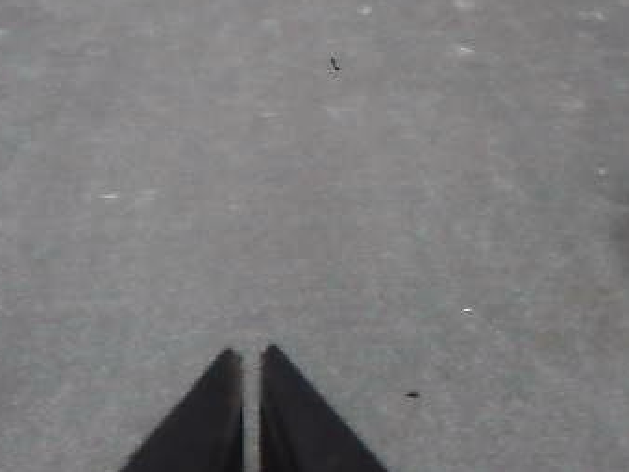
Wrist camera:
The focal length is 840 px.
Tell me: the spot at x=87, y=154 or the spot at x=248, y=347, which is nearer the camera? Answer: the spot at x=248, y=347
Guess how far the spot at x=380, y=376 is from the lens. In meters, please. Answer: 0.286 m
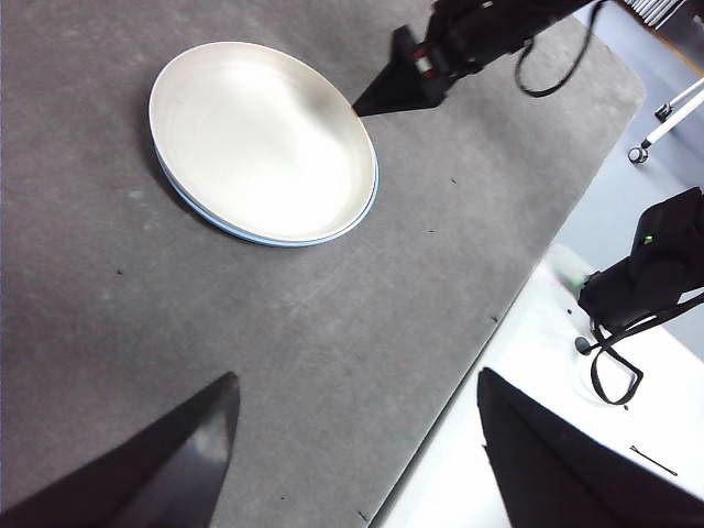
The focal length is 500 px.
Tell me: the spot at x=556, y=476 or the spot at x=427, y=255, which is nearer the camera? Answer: the spot at x=556, y=476
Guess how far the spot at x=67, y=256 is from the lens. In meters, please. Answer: 0.355 m
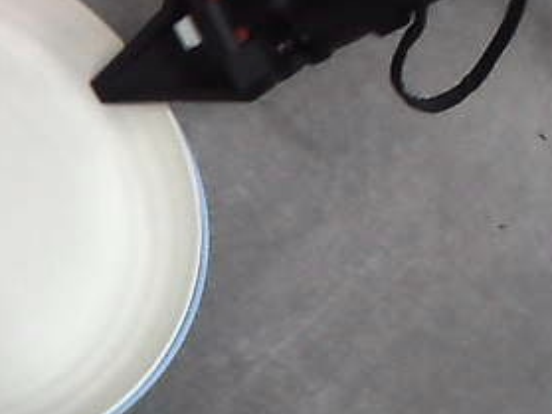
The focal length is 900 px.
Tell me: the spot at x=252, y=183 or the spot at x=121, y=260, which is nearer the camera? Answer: the spot at x=121, y=260
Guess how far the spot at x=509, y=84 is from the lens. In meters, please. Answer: 0.558 m
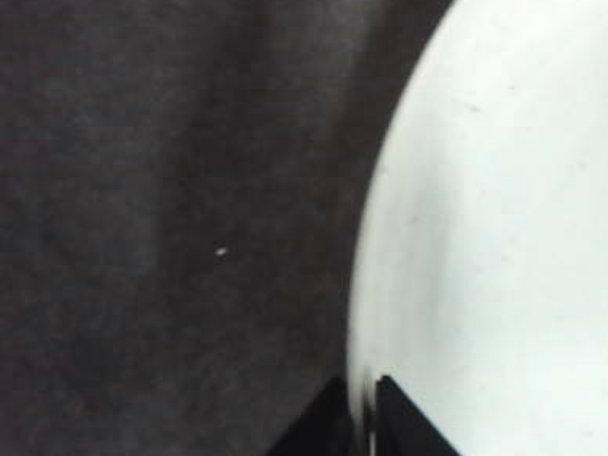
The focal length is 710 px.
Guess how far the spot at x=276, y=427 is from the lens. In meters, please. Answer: 0.141 m
